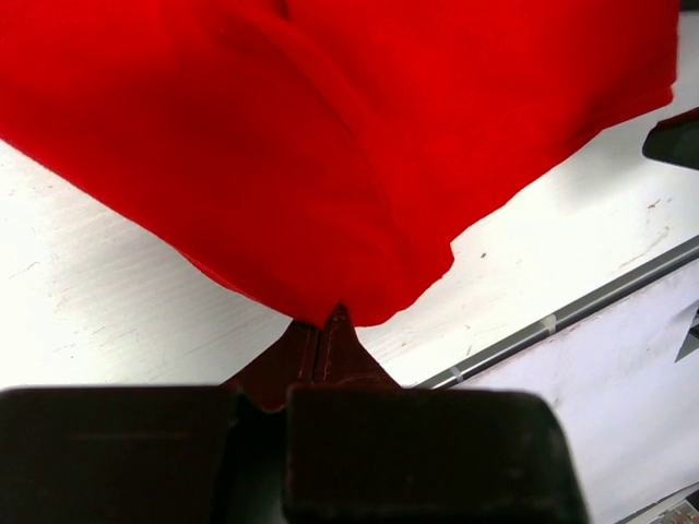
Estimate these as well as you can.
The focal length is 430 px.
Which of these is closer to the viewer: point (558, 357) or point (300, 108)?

point (300, 108)

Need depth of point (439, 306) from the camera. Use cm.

21.8

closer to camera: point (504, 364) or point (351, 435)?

point (351, 435)

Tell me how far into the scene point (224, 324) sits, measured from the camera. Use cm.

17.8

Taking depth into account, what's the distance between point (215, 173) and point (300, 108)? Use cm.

3.5

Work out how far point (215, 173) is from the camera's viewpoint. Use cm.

14.1

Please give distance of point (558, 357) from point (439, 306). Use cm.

11.4

